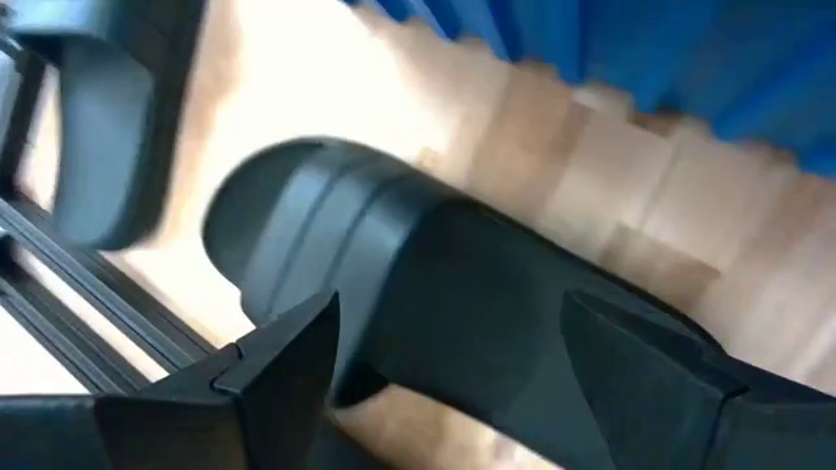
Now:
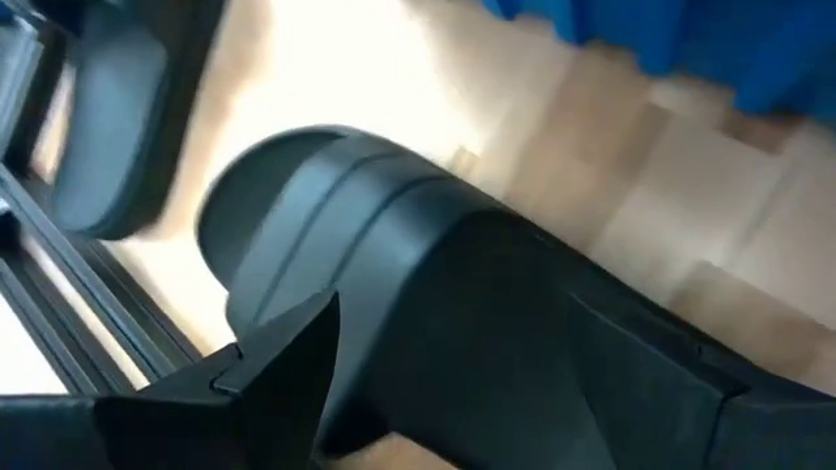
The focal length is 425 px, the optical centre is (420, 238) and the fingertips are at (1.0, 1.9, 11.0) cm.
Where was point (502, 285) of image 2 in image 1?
[468, 257]
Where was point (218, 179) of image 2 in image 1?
[219, 189]
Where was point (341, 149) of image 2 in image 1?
[326, 157]
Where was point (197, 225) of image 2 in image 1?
[203, 231]
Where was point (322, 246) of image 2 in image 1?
[321, 239]
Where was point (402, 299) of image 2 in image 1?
[392, 277]
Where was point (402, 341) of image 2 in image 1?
[393, 309]
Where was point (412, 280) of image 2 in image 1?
[397, 260]
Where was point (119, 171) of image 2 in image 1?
[119, 187]
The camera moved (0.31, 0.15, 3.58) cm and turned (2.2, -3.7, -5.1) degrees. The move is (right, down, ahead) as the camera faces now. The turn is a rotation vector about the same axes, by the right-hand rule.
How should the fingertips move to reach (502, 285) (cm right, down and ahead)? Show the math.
Match in image 1: (468, 257)
Lens distortion: small
With the camera's turn undone = (468, 257) rotated by (-2.2, 3.7, 5.1) degrees = (494, 279)
Parallax in x = 494 − 502 = -8 px, too small to triangulate
Depth by eye ≈ 14.1 cm
Right of the camera = (x − centre x) × depth ÷ focal length = (502 − 420) × 14.1 ÷ 425 = 2.7 cm
Down from the camera = (y − centre y) × depth ÷ focal length = (285 − 238) × 14.1 ÷ 425 = 1.6 cm
Offset = (right, down, depth) − fingertips = (2.7, 1.6, 14.1) − (1.0, 1.9, 11.0) = (1.7, -0.3, 3.1) cm
Between the fingers? no
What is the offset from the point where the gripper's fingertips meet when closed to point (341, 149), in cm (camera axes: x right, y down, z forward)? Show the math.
Match in image 1: (326, 157)
Lens distortion: small
With the camera's turn undone = (326, 157) rotated by (-2.2, 3.7, 5.1) degrees = (362, 168)
Parallax in x = 362 − 341 = 21 px
Pixels from centre = 362 − 420 = -58 px
Depth = (focal length × move right − pixels from centre × move ahead) ÷ parallax = (425 × 0.31 − (-58) × 3.58) ÷ 21 = (131.75 − (-207.64)) ÷ 21 = 339.39 ÷ 21 = 16.2 cm
Right of the camera = (x − centre x) × depth ÷ focal length = (341 − 420) × 16.2 ÷ 425 = -3.0 cm
Down from the camera = (y − centre y) × depth ÷ focal length = (149 − 238) × 16.2 ÷ 425 = -3.4 cm
Offset = (right, down, depth) − fingertips = (-3.0, -3.4, 16.2) − (1.0, 1.9, 11.0) = (-4.0, -5.3, 5.2) cm
Between the fingers? no
